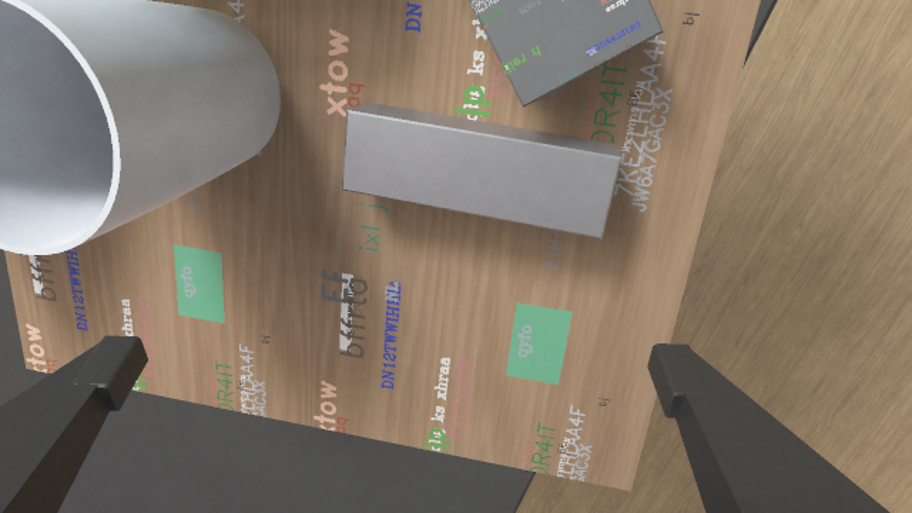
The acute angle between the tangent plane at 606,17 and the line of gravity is 90 degrees.
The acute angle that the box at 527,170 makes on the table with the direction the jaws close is 7 degrees.
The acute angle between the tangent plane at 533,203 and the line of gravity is 90 degrees.
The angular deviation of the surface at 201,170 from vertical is 2 degrees.
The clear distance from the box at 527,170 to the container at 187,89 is 38 mm.
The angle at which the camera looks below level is 67 degrees.
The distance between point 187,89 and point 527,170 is 123 mm.
